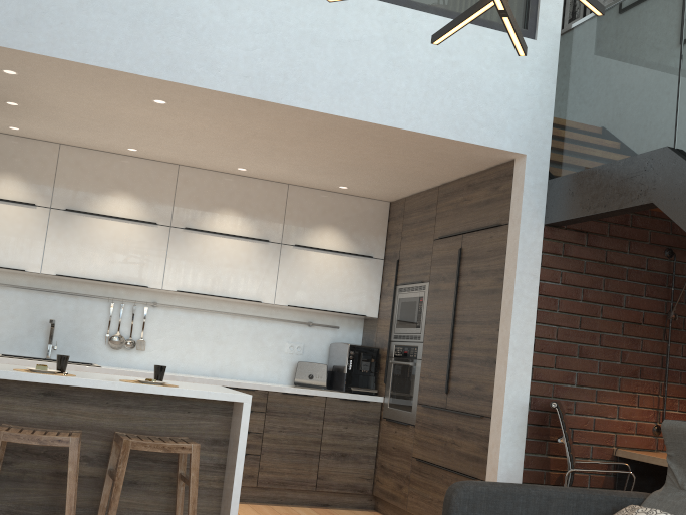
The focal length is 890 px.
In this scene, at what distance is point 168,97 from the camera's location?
489 centimetres

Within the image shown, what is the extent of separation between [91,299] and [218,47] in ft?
9.02

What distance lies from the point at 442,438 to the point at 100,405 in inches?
89.1

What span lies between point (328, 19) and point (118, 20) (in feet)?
3.71

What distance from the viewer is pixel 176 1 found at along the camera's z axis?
182 inches

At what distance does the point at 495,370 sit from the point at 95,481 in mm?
2316

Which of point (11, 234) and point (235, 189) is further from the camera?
point (235, 189)

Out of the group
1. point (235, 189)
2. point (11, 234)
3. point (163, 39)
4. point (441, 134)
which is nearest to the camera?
point (163, 39)

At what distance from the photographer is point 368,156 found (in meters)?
5.73

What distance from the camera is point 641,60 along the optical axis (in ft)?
15.3

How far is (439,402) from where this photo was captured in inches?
230

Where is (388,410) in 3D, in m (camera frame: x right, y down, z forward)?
(0.34, 1.14, 6.64)

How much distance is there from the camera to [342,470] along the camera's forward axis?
662cm

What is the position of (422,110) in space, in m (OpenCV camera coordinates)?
(0.45, -0.83, 5.05)

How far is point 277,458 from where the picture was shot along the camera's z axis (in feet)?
21.2

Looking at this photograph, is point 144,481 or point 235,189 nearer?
point 144,481

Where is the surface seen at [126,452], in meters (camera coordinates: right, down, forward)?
(-1.02, 0.92, 4.18)

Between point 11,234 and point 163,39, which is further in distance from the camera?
point 11,234

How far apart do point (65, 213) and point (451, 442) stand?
3.15m

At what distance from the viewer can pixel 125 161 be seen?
6.52 m

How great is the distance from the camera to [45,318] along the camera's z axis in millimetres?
6560

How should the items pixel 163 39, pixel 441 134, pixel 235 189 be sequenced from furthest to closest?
1. pixel 235 189
2. pixel 441 134
3. pixel 163 39

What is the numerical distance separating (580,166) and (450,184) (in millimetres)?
1266
